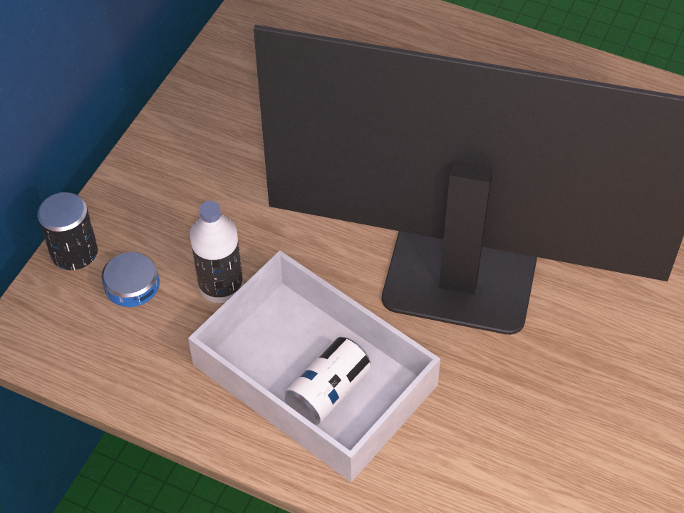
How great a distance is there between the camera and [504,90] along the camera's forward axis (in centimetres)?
161.1

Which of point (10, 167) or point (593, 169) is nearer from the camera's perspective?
point (593, 169)

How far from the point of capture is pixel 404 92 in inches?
65.22

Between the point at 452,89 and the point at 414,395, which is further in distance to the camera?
the point at 414,395

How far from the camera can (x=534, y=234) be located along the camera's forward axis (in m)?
1.83

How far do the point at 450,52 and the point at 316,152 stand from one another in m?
0.55

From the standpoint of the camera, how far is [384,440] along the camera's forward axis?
1789 millimetres

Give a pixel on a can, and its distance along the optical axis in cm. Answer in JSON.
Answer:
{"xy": [130, 279], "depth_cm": 192.9}

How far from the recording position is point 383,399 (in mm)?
1841

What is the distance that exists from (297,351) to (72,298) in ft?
1.18

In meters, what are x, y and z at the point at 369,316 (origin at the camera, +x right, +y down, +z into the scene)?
(0.040, 0.087, 1.840)

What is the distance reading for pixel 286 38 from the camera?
1.63 meters

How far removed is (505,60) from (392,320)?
1.905 ft

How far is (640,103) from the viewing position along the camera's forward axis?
157.2 cm

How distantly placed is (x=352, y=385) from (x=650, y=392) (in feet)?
1.43

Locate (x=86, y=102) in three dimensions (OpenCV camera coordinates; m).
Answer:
(-0.422, -0.253, 2.104)

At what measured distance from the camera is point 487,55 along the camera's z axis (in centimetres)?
224.7

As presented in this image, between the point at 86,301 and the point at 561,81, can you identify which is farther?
the point at 86,301
